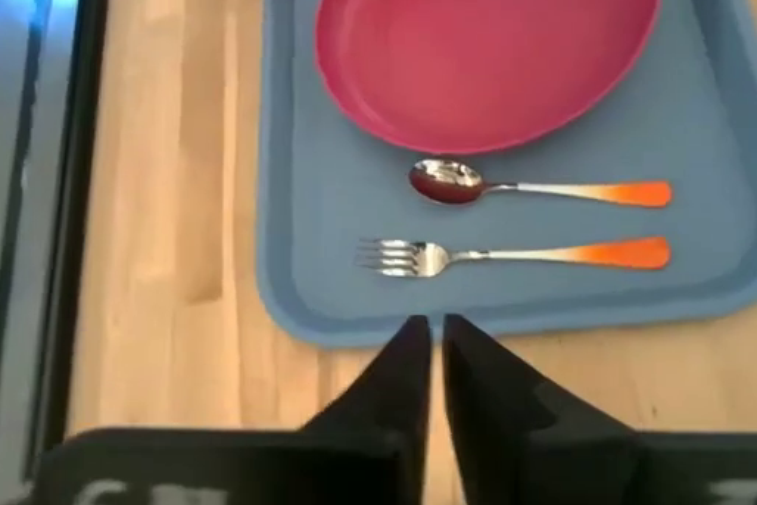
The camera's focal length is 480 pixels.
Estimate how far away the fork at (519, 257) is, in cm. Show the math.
Real size ≈ 21.2 cm
Edge pixels: (358, 259), (669, 256)
Size in the image = √((669 − 358)² + (259 − 256)²) = 311 px
Distance = focal length × real size ÷ size in the image = 480 × 21.2 ÷ 311 = 32.7 cm
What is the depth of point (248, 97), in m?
0.439
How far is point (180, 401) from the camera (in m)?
0.369
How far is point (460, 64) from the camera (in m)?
0.378
